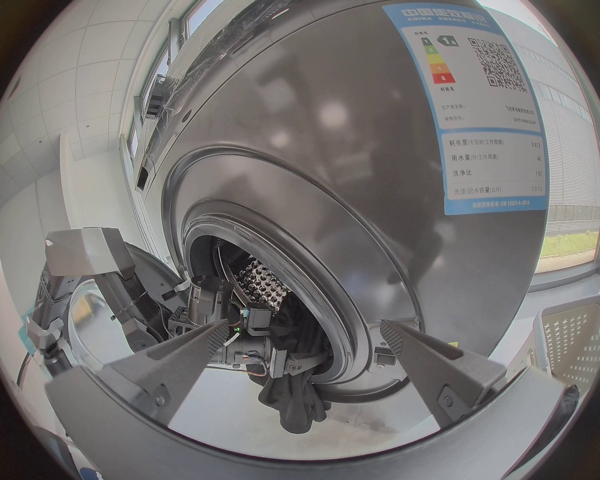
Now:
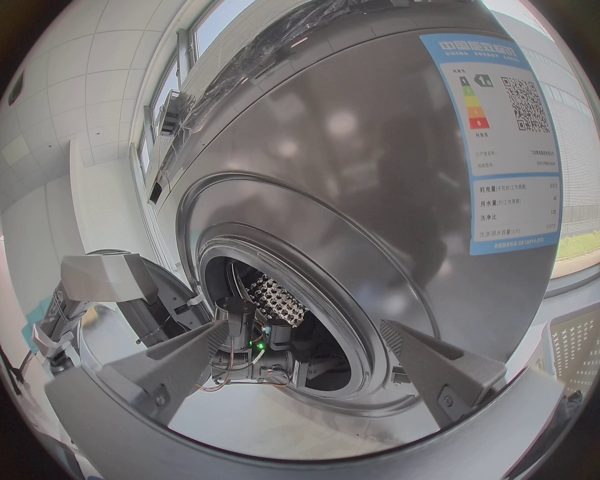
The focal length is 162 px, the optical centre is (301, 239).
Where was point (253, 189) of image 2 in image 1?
[239, 164]
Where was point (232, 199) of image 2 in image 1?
[216, 175]
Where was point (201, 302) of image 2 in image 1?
[188, 287]
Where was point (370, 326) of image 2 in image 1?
[353, 309]
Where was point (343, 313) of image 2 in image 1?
[329, 294]
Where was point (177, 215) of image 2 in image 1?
[162, 194]
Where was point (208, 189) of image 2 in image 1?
[194, 165]
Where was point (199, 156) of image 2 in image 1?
[185, 132]
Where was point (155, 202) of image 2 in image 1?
[142, 188]
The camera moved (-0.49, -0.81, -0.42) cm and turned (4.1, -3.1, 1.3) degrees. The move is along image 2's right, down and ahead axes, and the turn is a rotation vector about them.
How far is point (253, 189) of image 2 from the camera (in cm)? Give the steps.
In image 1: (239, 164)
Lens distortion: too large to triangulate
Depth by eye ≈ 11.7 cm
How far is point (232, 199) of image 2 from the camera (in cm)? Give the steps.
In image 1: (216, 175)
Lens distortion: too large to triangulate
Depth by eye ≈ 13.7 cm
